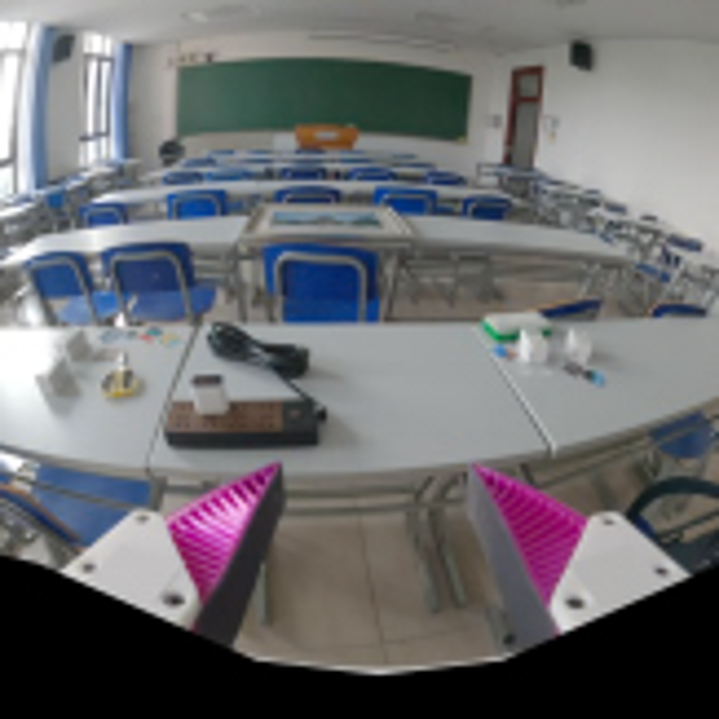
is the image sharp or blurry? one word Blurry
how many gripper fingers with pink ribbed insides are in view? two
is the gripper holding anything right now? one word No
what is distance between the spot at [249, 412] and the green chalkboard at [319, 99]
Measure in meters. 6.84
